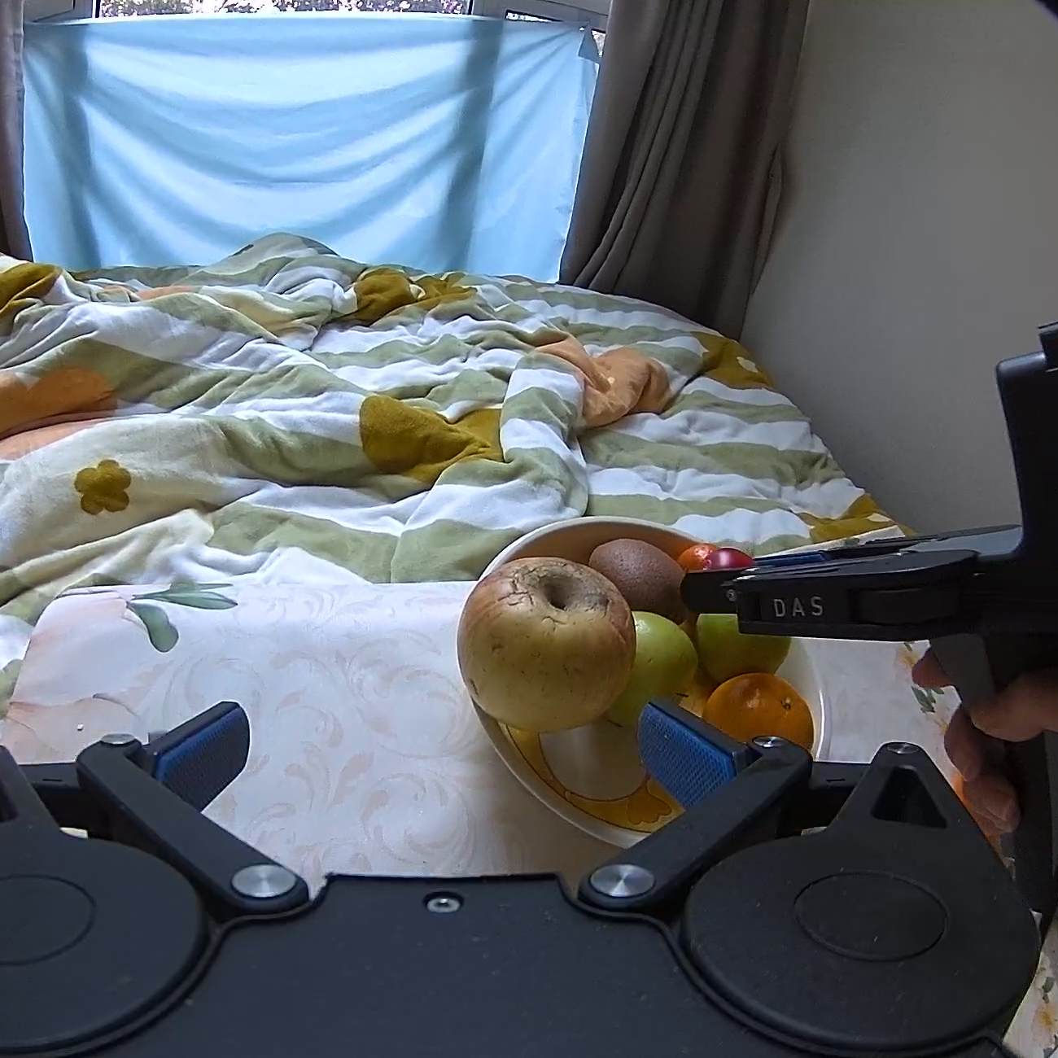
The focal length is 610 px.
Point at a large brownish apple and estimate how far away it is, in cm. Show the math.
Pixel: (544, 637)
Opposite edges: (457, 644), (635, 644)
Span in the image = 635 - 457 = 178 px
Real span ≈ 6.7 cm
Distance = focal length * real span / span in the image = 610 * 6.7 / 178 = 23.0 cm
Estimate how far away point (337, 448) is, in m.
0.65
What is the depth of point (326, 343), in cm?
89.2
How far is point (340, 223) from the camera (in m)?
1.21
